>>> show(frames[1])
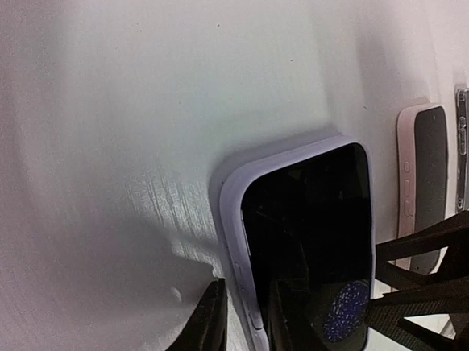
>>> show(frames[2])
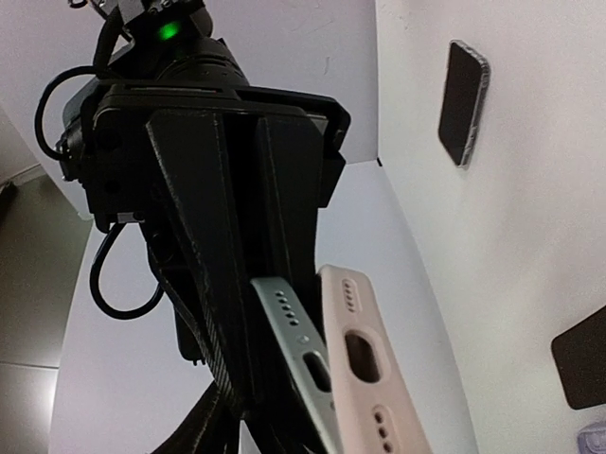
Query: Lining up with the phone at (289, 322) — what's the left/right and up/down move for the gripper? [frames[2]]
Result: Roughly 0.1 cm left and 4.4 cm up.
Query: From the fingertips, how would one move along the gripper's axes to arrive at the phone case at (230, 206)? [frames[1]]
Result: 0.6 cm left, 3.4 cm up and 1.0 cm forward, gripper frame.
